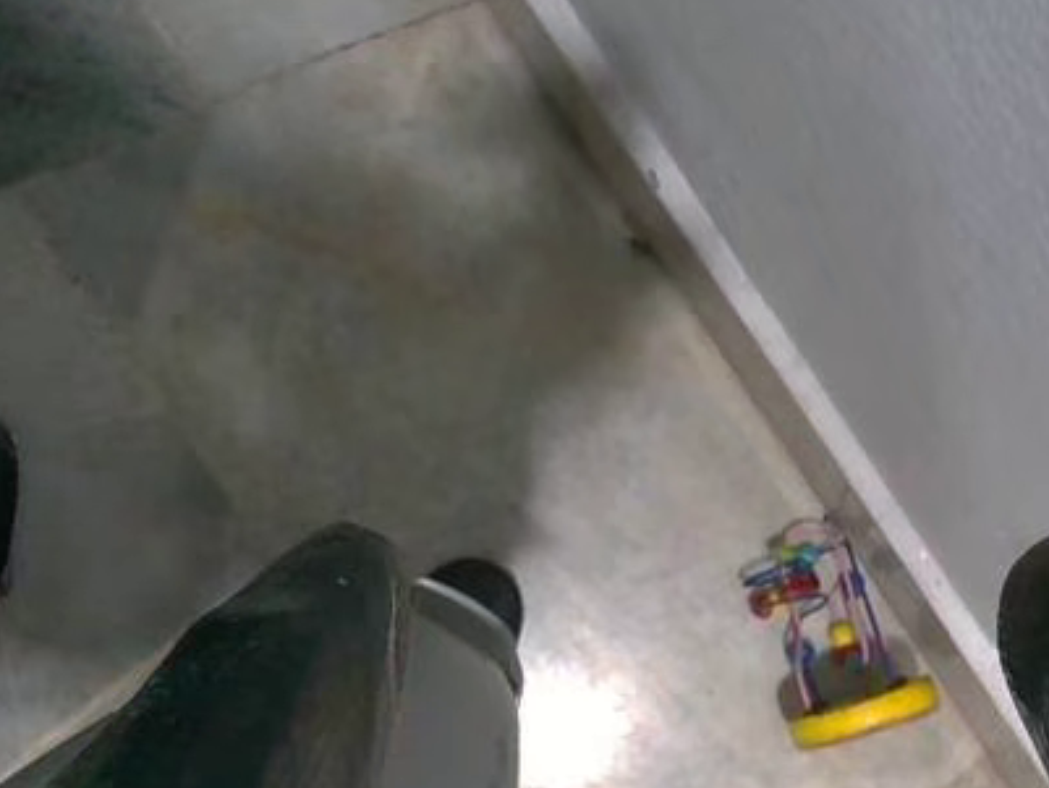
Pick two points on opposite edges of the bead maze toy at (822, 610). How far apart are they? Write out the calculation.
True size ≈ 13.1 cm
Opposite edges: (788, 528), (873, 731)
Apparent size = √((873 - 788)² + (731 - 528)²) = 220 px
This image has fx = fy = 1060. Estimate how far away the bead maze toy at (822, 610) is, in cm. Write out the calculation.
Depth = focal length · true size / apparent size = 1060 · 13.1 / 220 = 63.1 cm
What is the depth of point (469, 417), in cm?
63.8
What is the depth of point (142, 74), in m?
0.62
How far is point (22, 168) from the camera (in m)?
0.62
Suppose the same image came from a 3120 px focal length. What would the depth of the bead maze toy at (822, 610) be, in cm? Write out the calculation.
Depth = focal length · true size / apparent size = 3120 · 13.1 / 220 = 185.8 cm
